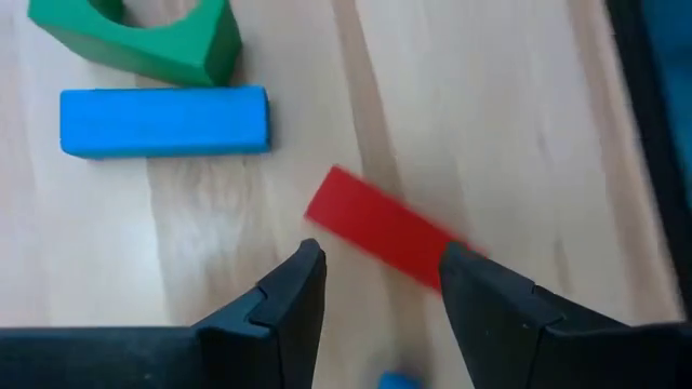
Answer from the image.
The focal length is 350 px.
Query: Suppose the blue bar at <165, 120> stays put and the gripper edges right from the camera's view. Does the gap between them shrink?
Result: No
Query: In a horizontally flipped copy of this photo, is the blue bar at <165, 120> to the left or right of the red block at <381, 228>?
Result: Right
